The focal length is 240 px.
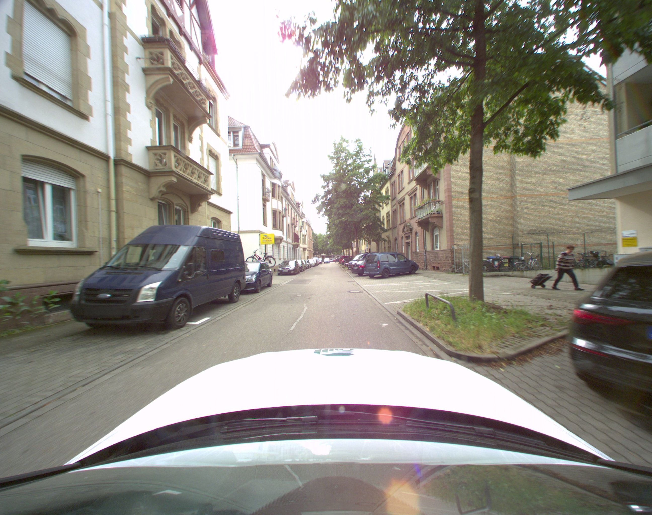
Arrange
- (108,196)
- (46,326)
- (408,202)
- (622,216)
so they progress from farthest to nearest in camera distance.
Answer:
1. (408,202)
2. (622,216)
3. (108,196)
4. (46,326)

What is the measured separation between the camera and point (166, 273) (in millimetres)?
5397

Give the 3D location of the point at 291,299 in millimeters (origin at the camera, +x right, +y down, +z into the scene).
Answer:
(-1553, 1666, 9585)

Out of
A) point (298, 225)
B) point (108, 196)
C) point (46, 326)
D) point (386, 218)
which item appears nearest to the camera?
point (46, 326)

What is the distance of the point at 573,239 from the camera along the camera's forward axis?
54.3 feet

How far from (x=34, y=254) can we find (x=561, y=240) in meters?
24.9

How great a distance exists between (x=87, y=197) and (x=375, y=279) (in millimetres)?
14581

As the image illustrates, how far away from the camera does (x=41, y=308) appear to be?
545 cm

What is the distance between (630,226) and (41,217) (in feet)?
55.9

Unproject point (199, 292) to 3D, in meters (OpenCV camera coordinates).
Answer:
(-3.42, 0.94, 6.37)

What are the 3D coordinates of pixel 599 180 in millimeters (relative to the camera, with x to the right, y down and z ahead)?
(8060, -2233, 7311)

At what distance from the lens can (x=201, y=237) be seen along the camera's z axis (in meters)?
6.74

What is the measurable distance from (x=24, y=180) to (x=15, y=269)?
6.37ft

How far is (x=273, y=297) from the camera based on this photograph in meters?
9.92

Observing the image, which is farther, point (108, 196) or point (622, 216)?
point (622, 216)

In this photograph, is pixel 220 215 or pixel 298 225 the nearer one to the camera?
pixel 220 215

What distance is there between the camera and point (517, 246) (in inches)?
660

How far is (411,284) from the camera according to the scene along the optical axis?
13.1 meters

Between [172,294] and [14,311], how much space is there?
3067mm

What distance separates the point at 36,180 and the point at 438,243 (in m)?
20.7

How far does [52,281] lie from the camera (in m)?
5.78

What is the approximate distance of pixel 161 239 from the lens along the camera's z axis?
246 inches

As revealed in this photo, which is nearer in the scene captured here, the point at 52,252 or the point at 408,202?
the point at 52,252
